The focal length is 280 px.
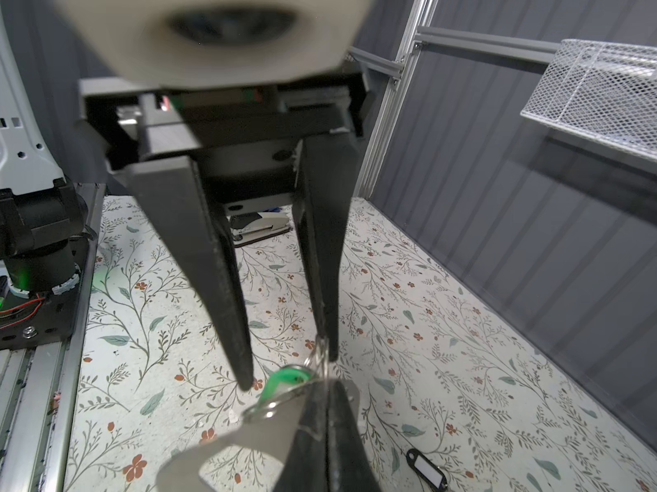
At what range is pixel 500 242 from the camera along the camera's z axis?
63.6 centimetres

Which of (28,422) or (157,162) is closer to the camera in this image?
(157,162)

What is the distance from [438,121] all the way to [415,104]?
0.10m

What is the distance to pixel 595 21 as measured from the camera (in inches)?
18.48

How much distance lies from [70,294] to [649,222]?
0.87 metres

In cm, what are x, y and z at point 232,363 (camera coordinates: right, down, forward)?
(-3.4, 3.9, 9.9)

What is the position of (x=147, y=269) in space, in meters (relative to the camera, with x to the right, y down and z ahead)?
(-0.299, 0.036, 0.457)

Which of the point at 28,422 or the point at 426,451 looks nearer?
the point at 28,422

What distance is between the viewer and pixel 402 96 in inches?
32.73

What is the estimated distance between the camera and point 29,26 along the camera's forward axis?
1.499 feet

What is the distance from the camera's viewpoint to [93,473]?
0.25m

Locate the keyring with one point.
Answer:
(242, 437)

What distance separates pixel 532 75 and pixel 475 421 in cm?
61.5

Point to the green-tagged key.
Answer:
(285, 380)

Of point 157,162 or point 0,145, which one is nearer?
point 157,162

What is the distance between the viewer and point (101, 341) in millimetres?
346

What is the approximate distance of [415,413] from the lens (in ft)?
1.25

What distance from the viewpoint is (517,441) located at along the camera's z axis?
387mm

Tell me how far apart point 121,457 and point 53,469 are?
0.166ft
